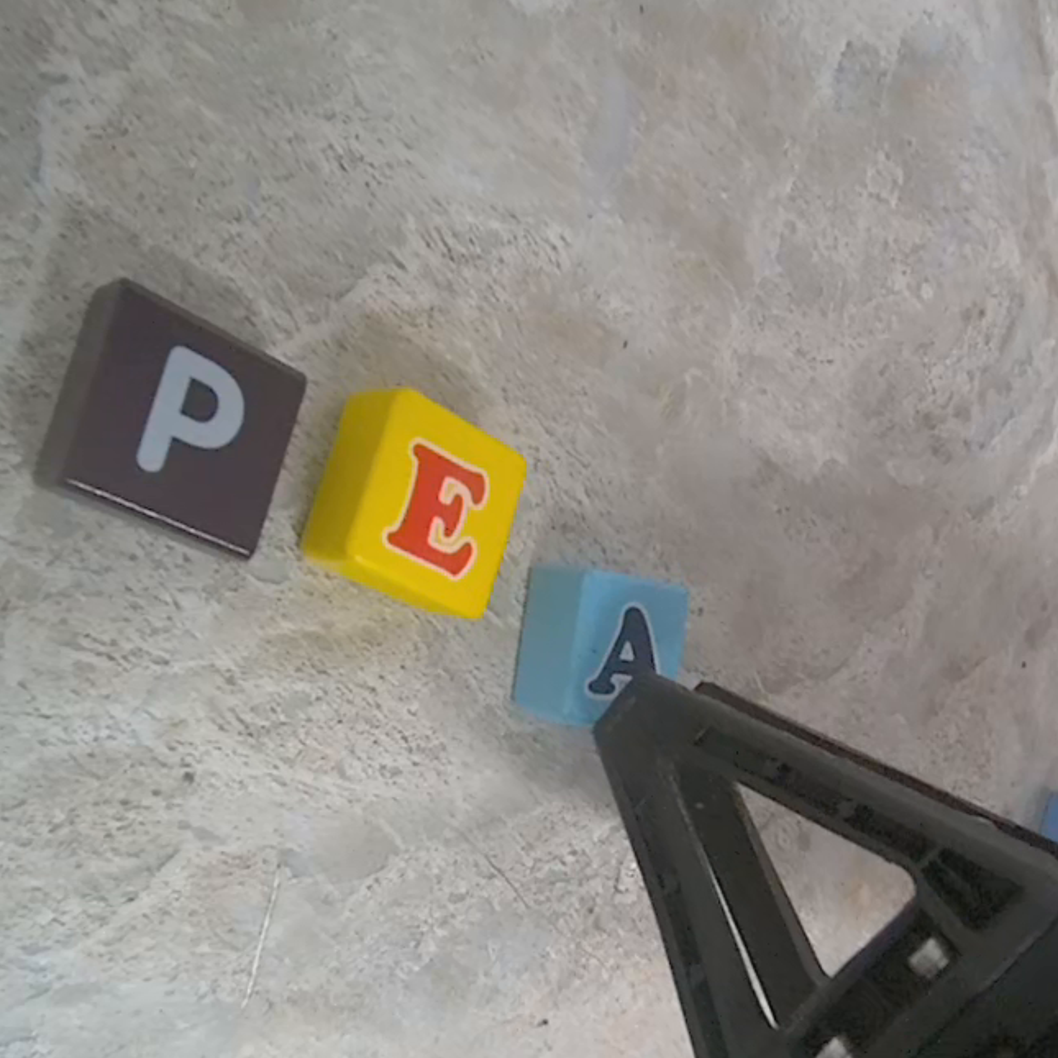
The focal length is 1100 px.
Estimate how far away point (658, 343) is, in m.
0.234
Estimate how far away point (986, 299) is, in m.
0.310
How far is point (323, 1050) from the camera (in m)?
0.204
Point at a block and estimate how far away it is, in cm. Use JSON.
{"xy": [419, 487], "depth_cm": 18.2}
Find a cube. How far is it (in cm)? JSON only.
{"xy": [606, 624], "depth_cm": 21.3}
